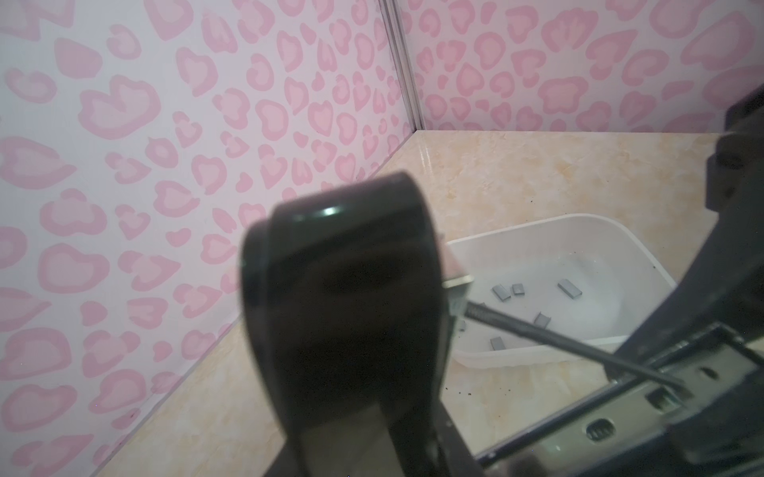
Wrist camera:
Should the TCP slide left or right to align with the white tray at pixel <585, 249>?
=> right
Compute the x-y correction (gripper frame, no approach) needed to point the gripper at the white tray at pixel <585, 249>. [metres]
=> 0.298m to the right, 0.090m down
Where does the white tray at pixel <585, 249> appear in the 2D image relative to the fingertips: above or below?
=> above
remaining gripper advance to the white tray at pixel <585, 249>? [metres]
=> 0.257m
